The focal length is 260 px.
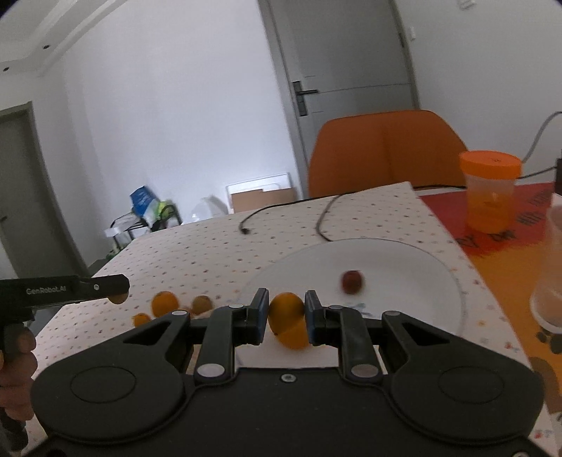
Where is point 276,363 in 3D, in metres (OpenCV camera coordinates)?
(-0.010, 0.107, 0.197)

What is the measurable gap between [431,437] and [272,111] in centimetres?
176.3

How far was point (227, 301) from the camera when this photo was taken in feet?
1.03

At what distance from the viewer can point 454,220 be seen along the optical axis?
14.50 inches

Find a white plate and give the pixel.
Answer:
(404, 267)

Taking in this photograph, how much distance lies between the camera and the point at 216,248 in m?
0.46

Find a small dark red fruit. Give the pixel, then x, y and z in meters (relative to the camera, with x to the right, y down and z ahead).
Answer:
(352, 281), at (0.066, 0.050, 0.266)

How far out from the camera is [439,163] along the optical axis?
0.62 meters

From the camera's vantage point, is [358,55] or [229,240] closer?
[229,240]

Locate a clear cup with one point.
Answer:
[551,274]

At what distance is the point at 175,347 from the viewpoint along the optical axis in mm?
68

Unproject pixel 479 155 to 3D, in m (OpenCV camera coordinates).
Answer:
(0.281, -0.114, 0.299)

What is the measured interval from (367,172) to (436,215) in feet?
1.07

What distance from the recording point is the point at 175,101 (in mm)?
1582

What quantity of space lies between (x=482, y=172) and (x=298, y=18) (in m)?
1.64

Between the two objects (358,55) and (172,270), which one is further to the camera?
(358,55)

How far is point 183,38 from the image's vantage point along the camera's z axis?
4.468 ft

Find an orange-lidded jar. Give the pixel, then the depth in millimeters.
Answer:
(490, 190), 280 millimeters

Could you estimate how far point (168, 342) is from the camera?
6.6cm

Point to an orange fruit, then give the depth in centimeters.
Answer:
[289,320], 12.0 centimeters

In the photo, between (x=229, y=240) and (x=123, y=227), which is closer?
(x=229, y=240)

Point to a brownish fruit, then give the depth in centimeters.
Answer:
(202,303), 29.1 centimeters

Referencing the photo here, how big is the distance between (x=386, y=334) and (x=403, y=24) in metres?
1.88
